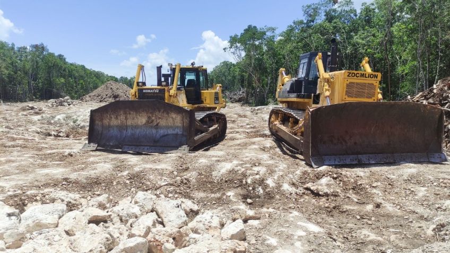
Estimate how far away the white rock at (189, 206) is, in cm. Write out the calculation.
Endpoints: (181, 207), (199, 207)
Physical size ≈ 26.0 cm
Size in the image = 199 - 181 = 18 px
Focal length ≈ 300 px
Depth = focal length × physical size / size in the image = 300 × 26.0 / 18 = 433.3 cm
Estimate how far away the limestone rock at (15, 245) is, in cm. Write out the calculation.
Endpoints: (5, 247), (22, 243)
Physical size ≈ 18.7 cm
Size in the image = √((22 - 5)² + (247 - 243)²) = 17 px
Depth = focal length × physical size / size in the image = 300 × 18.7 / 17 = 330.0 cm
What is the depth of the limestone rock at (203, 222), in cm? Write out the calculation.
Endpoints: (187, 224), (221, 224)
Physical size ≈ 41.2 cm
Size in the image = 221 - 187 = 34 px
Depth = focal length × physical size / size in the image = 300 × 41.2 / 34 = 363.5 cm
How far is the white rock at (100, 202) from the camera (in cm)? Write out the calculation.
Endpoints: (89, 206), (110, 197)
Physical size ≈ 32.6 cm
Size in the image = √((110 - 89)² + (206 - 197)²) = 23 px
Depth = focal length × physical size / size in the image = 300 × 32.6 / 23 = 425.2 cm
